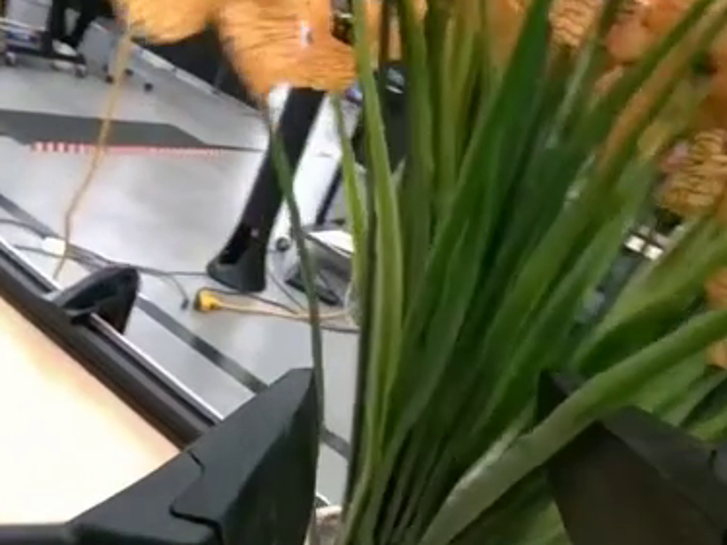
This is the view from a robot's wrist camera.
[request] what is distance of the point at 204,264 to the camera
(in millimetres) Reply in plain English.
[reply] Relative to the camera, the point at 204,264 sits at a depth of 2721 millimeters.
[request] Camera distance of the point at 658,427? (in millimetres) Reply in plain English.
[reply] From the viewpoint of this photo, the point at 658,427 is 78 millimeters away.
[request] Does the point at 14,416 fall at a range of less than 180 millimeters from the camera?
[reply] No
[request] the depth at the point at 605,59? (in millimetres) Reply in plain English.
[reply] The camera's distance to the point at 605,59 comes out to 94 millimeters.
